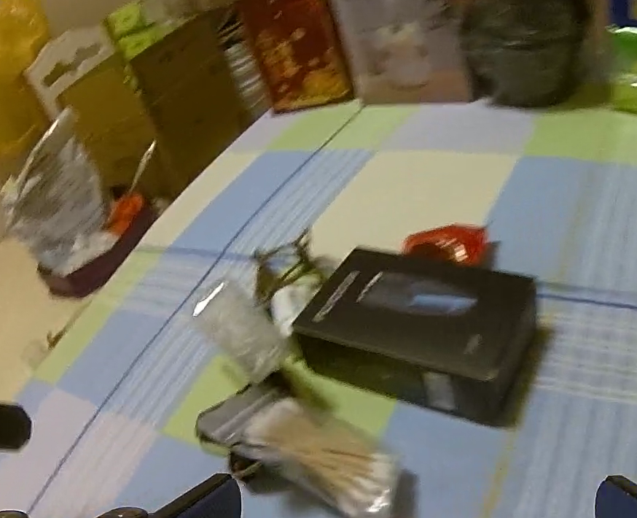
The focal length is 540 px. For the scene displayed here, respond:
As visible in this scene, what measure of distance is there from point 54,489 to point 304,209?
0.315 metres

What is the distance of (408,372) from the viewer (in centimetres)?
27.9

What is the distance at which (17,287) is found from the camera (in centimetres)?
125.0

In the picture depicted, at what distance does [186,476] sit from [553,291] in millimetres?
260

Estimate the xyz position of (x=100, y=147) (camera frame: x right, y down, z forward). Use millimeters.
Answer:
(-535, -282, 1243)

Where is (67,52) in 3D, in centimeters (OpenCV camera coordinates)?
(-72.7, -60.3, 136.5)

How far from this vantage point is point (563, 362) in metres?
0.286

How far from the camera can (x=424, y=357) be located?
0.885 feet

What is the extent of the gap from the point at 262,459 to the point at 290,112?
20.47 inches

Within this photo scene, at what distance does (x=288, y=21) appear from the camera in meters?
0.596

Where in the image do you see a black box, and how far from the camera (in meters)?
(420, 329), 0.284 meters

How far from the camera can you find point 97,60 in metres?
1.450

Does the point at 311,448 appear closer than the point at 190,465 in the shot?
Yes

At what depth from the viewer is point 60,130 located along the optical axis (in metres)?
1.088

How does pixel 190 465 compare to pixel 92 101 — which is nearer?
pixel 190 465

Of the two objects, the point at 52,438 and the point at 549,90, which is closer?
the point at 52,438

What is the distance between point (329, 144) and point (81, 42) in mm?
1204

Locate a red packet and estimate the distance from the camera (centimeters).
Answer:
[445,241], 36.0 centimeters

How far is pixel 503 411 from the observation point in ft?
0.900
